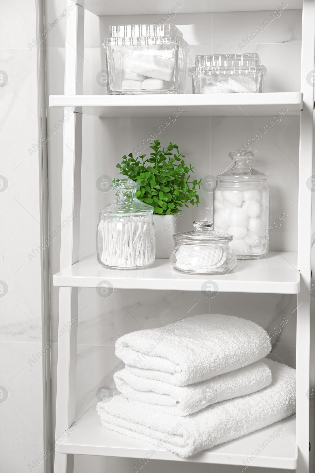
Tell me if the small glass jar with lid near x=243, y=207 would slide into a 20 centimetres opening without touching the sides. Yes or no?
yes
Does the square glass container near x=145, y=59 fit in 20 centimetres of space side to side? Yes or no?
yes
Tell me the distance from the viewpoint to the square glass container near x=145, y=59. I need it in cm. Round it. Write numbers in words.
one hundred four centimetres
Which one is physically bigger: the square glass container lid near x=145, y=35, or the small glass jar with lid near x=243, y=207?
the small glass jar with lid
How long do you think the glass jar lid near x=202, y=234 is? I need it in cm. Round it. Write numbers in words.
nine centimetres
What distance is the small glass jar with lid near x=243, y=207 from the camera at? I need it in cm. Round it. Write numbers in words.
one hundred thirteen centimetres
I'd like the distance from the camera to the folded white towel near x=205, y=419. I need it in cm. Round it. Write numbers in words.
one hundred four centimetres
